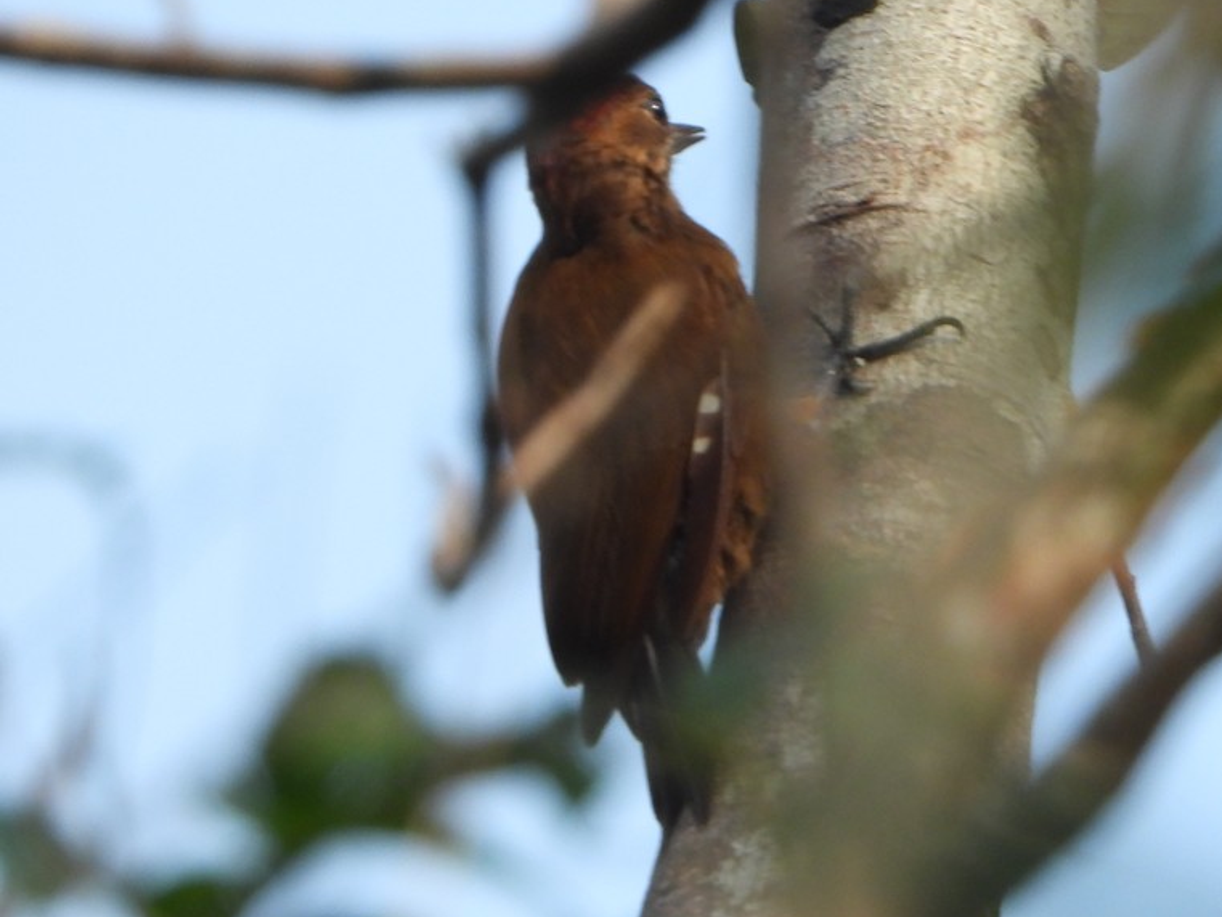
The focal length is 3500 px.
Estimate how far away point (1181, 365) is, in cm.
67.8
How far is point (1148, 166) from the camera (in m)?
0.712
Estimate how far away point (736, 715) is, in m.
0.788
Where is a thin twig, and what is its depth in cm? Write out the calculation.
Pixel: (488, 424)
Opposite edges: (453, 590), (488, 163)
Size in the image = sqrt((488 - 453)^2 + (590 - 163)^2) = 428 px
Actual size ≈ 9.3 cm
Depth = focal length * actual size / size in the image = 3500 * 9.3 / 428 = 76.1 cm
